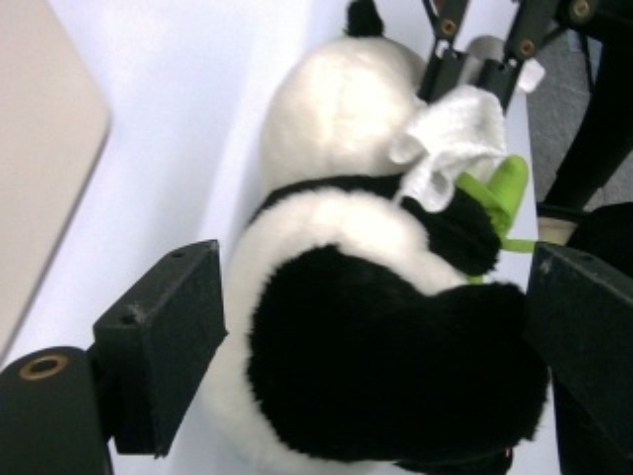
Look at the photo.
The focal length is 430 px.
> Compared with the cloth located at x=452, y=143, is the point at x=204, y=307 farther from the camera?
nope
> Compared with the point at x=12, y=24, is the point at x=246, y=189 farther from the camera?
yep
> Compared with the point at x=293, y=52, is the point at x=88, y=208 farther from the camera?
nope
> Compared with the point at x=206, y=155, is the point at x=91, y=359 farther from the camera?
nope
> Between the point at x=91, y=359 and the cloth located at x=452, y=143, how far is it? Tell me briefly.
About 13 centimeters.
